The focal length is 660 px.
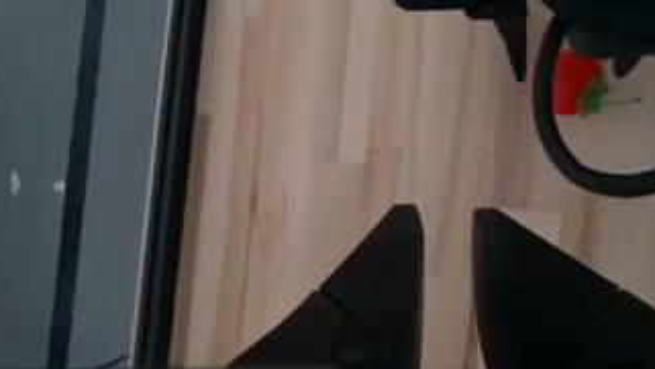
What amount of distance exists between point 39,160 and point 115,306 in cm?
47.5

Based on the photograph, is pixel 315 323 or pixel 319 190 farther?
pixel 319 190

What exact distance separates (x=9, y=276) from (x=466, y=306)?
1.77 m

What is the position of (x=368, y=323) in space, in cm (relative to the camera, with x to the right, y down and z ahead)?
(0.4, 1.4, 6.8)

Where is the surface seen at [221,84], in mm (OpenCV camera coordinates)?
(-84, -80, 531)

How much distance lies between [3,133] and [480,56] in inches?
71.80

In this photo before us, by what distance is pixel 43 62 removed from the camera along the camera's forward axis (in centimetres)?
187.9

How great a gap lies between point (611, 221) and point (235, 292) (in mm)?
280

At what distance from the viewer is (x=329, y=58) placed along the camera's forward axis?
0.49 meters

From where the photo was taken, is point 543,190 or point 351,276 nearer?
point 351,276

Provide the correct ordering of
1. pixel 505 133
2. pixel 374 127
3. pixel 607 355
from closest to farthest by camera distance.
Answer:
pixel 607 355, pixel 505 133, pixel 374 127

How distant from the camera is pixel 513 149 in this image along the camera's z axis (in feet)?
1.38

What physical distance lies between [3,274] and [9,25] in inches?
27.84

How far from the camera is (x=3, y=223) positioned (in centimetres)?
192.9

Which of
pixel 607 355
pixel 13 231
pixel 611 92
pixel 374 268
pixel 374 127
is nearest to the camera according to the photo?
pixel 607 355

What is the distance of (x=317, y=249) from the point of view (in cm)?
48.8

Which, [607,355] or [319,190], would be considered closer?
[607,355]

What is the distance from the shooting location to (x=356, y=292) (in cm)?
7.5

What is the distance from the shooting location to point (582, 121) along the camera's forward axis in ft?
1.31

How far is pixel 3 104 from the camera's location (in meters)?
1.95

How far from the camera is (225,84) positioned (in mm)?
529

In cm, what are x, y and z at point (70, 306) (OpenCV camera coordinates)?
(-66.1, 31.3, 180.2)

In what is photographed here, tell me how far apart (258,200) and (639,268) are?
0.27 m
